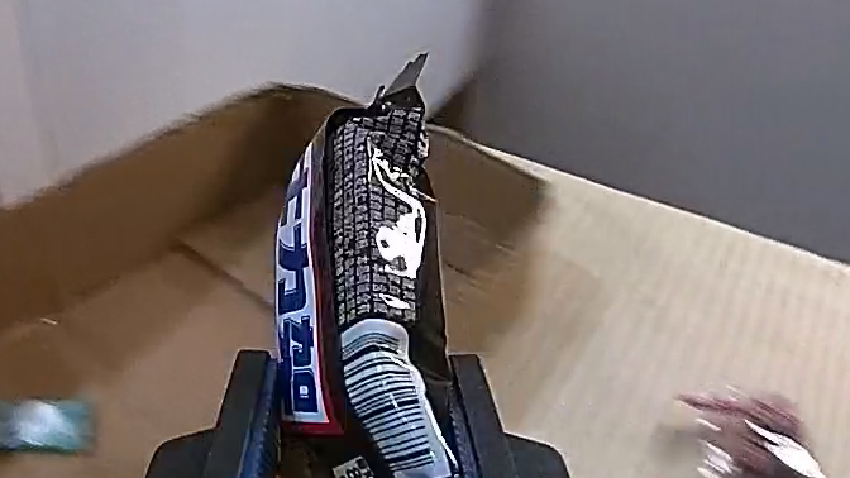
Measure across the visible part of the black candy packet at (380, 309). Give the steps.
Physical span ≈ 2.5 cm
Opposite edges: (276, 318), (441, 305)
Span in pixels = √((441 - 276)² + (318 - 305)²) = 166 px
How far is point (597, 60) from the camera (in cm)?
83.1
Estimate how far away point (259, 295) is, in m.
0.35
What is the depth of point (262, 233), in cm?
38.8
